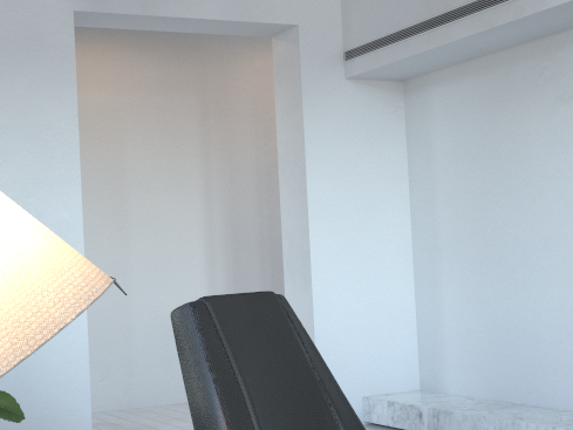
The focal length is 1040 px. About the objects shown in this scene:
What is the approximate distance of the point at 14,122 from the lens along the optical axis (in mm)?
4829

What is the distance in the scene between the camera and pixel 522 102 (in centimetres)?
512

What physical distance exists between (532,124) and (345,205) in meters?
1.13

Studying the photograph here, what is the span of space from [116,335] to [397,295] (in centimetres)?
194

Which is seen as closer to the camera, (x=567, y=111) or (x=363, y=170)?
(x=567, y=111)

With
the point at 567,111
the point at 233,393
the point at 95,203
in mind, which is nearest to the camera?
the point at 233,393

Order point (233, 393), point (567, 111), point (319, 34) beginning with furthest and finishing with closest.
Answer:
1. point (319, 34)
2. point (567, 111)
3. point (233, 393)

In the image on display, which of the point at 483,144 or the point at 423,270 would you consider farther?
the point at 423,270

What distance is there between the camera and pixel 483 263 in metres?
5.38

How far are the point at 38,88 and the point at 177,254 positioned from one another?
2.26m

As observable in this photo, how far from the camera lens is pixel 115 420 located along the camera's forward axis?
6188 mm

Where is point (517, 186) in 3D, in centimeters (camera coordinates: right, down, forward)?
(111, -14, 516)

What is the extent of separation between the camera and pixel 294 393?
2341 millimetres

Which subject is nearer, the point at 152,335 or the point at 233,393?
the point at 233,393

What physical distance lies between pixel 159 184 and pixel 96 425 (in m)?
1.73

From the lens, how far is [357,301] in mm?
5701

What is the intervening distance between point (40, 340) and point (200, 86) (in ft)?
19.2

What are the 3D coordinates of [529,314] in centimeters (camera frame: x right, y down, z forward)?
(116, 48, 511)

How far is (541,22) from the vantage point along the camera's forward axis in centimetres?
468

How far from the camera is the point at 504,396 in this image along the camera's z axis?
526cm

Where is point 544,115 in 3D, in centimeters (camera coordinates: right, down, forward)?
(120, -46, 500)

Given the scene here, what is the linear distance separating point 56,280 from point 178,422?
15.5 ft

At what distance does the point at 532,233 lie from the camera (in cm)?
507
